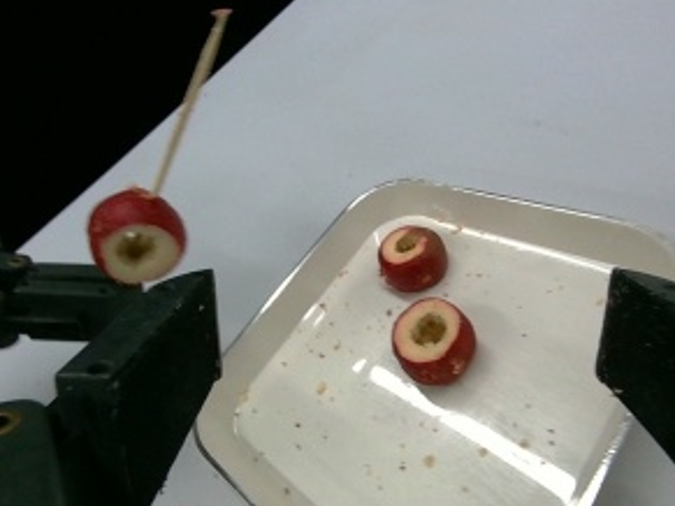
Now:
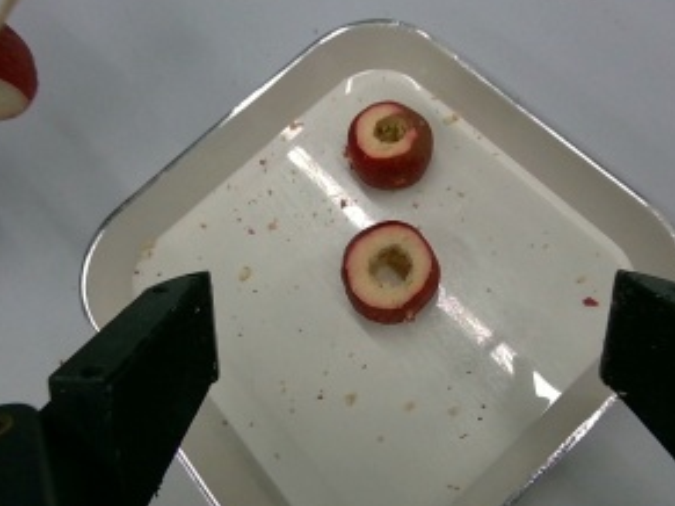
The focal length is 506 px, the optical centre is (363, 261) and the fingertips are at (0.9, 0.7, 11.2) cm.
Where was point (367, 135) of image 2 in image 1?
[391, 252]
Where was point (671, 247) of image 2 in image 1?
[665, 252]
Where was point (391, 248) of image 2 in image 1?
[427, 318]
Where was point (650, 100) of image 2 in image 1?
[609, 166]
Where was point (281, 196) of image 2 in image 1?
[340, 323]
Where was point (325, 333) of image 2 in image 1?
[396, 413]
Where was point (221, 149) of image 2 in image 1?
[288, 305]
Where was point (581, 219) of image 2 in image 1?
[583, 260]
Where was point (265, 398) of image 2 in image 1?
[355, 484]
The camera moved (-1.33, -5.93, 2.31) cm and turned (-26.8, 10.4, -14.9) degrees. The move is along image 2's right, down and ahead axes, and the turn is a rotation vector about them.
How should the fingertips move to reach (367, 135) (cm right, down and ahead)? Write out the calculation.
In image 1: (391, 252)
Lens distortion: small
Without the rotation = (391, 252) rotated by (26.8, -10.4, 14.9) degrees = (331, -9)
Disparity in y = -9 − 135 = -144 px
Pixels from centre = -9 − 261 = -270 px
Depth = (focal length × move down − pixels from centre × move ahead) / disparity = (506 × (-5.93) − (-270) × 2.31) / (-144) = (-3000.58 − (-623.7)) / (-144) = -2376.88 / (-144) = 16.5 cm
Right of the camera = (x − centre x) × depth / focal length = (367 − 363) × 16.5 / 506 = 0.1 cm
Down from the camera = (y − centre y) × depth / focal length = (135 − 261) × 16.5 / 506 = -4.1 cm
From the fingertips = (right, down, depth) − fingertips = (0.1, -4.1, 16.5) − (0.9, 0.7, 11.2) = (-0.8, -4.8, 5.3) cm
Would the fingertips close on that exact spot? no
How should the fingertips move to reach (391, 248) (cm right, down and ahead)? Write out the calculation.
In image 1: (427, 318)
Lens distortion: small
Without the rotation = (427, 318) rotated by (26.8, -10.4, 14.9) degrees = (350, 79)
Disparity in y = 79 − 248 = -169 px
Pixels from centre = 79 − 261 = -182 px
Depth = (focal length × move down − pixels from centre × move ahead) / disparity = (506 × (-5.93) − (-182) × 2.31) / (-169) = (-3000.58 − (-420.42)) / (-169) = -2580.16 / (-169) = 15.3 cm
Right of the camera = (x − centre x) × depth / focal length = (391 − 363) × 15.3 / 506 = 0.8 cm
Down from the camera = (y − centre y) × depth / focal length = (248 − 261) × 15.3 / 506 = -0.4 cm
From the fingertips = (right, down, depth) − fingertips = (0.8, -0.4, 15.3) − (0.9, 0.7, 11.2) = (-0.1, -1.1, 4.1) cm
Would the fingertips close on that exact spot? no
